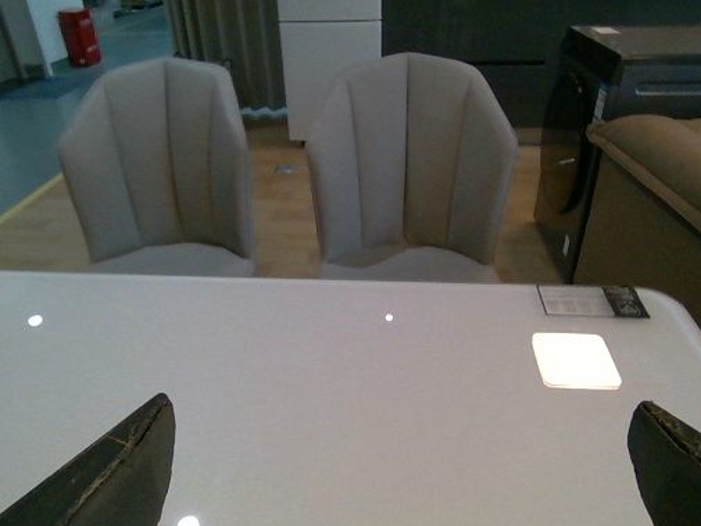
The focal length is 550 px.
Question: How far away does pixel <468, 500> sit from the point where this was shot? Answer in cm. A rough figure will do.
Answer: approx. 49 centimetres

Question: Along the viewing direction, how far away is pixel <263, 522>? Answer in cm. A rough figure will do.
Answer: approx. 47 centimetres

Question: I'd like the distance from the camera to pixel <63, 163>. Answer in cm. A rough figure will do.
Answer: approx. 130 centimetres

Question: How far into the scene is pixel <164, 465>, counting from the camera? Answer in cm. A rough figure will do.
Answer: approx. 9 centimetres

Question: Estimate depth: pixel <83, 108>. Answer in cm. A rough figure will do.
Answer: approx. 128 centimetres

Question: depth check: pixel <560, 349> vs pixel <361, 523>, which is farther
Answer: pixel <560, 349>

